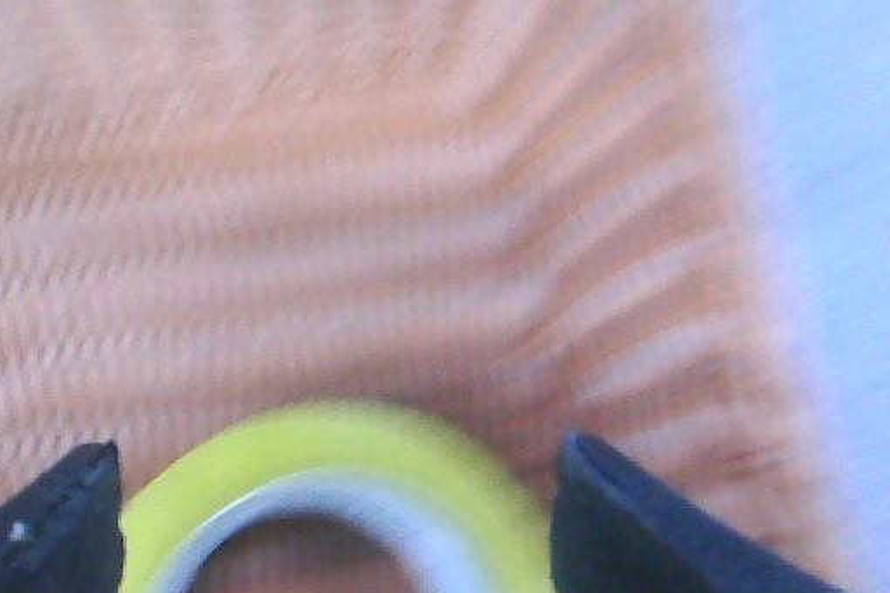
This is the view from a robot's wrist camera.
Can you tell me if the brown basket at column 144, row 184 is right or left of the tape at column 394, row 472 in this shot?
Left
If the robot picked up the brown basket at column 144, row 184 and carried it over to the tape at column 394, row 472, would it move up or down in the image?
Down
